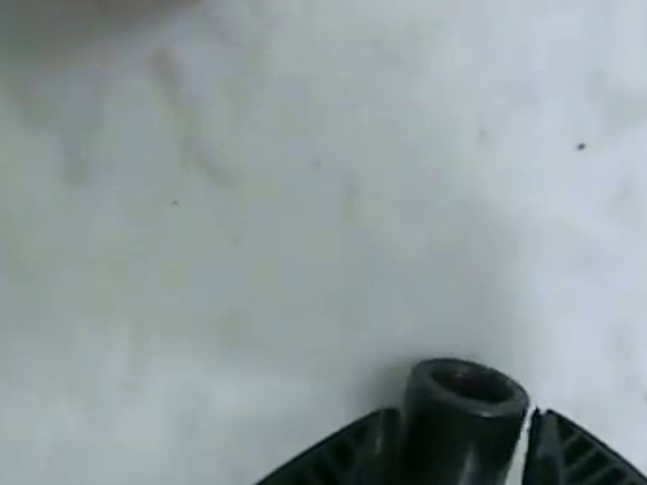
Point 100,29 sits thirteen centimetres from the camera.
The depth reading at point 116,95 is thirteen centimetres.
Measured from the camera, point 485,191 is thirteen centimetres away.
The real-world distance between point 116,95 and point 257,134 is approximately two centimetres.
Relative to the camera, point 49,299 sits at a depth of fourteen centimetres.
